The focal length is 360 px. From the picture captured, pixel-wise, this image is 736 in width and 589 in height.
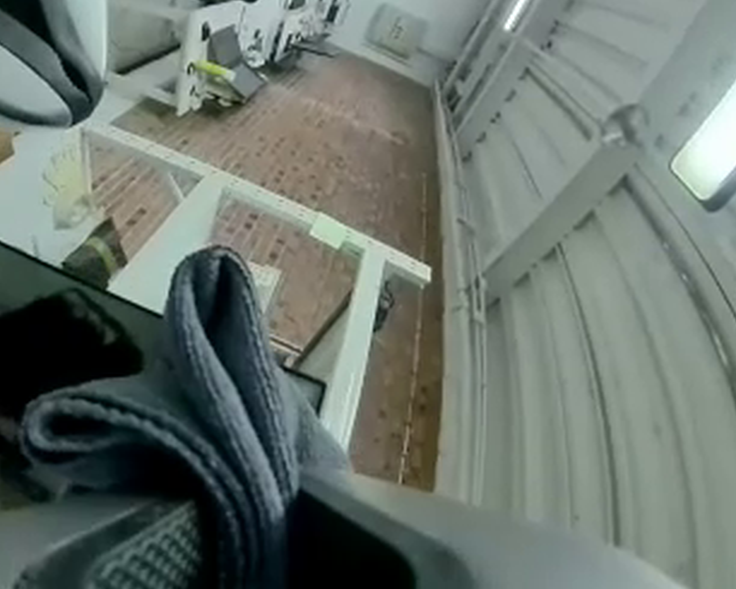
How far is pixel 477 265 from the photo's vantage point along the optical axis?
2.105m

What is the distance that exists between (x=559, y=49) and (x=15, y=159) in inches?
134.54

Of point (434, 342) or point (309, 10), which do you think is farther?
point (309, 10)

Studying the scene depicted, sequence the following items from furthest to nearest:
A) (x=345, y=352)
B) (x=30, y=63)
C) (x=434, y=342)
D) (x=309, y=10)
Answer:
(x=309, y=10), (x=434, y=342), (x=345, y=352), (x=30, y=63)

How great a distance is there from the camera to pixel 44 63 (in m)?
0.050

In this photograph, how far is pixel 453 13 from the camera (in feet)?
12.618

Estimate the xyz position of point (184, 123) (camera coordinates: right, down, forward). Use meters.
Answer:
(-1.089, -1.089, 1.928)

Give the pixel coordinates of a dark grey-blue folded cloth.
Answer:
(227,385)

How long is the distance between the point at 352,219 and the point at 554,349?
1.217 meters

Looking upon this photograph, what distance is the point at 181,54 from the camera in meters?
1.532

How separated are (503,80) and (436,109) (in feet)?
3.357

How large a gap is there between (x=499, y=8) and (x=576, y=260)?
3512 mm

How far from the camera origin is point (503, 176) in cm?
274.0

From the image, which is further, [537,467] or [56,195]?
[537,467]

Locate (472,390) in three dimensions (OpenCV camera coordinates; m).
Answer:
(0.453, 0.402, 1.572)

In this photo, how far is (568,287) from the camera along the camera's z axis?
171.2 centimetres

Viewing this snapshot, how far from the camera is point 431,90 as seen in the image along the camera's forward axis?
451.8 cm

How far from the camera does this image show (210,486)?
73 millimetres
